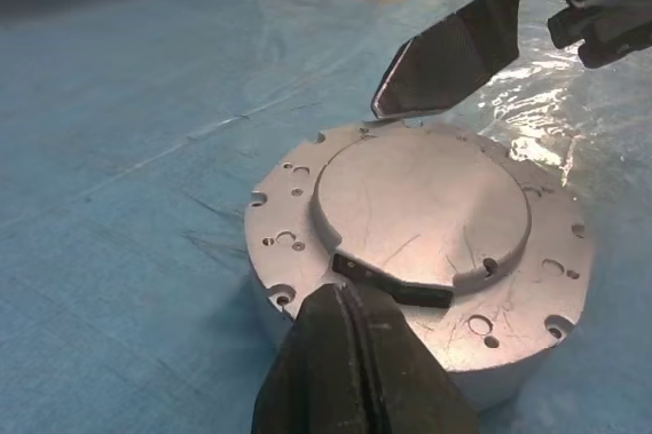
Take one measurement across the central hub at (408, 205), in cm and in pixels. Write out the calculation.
Actual size: about 5.8 cm
Endpoints: (317, 187), (529, 230)
Size in the image = sqrt((529 - 317)^2 + (230 - 187)^2) = 216 px
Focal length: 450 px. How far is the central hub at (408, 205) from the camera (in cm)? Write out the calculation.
Depth = focal length * actual size / size in the image = 450 * 5.8 / 216 = 12.1 cm
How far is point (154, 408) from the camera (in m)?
0.12
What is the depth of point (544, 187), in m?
0.14
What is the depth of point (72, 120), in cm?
24.5
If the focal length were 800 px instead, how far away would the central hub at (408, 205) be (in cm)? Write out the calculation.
Depth = focal length * actual size / size in the image = 800 * 5.8 / 216 = 21.5 cm
